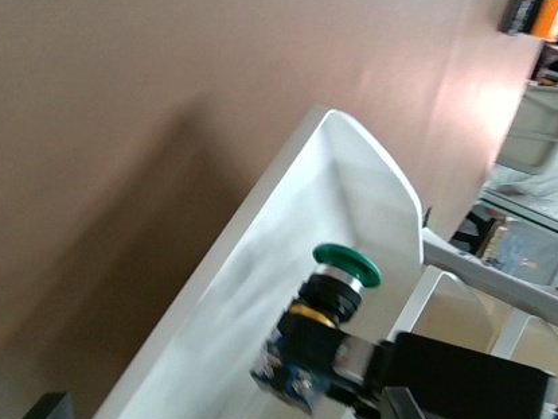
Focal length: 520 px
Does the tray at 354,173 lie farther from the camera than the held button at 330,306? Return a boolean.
True

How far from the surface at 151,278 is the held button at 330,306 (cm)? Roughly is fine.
14 centimeters.

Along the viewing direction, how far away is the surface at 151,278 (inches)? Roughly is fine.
14 inches.

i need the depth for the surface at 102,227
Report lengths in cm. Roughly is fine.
30 centimeters.

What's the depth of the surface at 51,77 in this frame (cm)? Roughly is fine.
23 centimeters.

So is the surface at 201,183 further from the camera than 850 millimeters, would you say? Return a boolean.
False

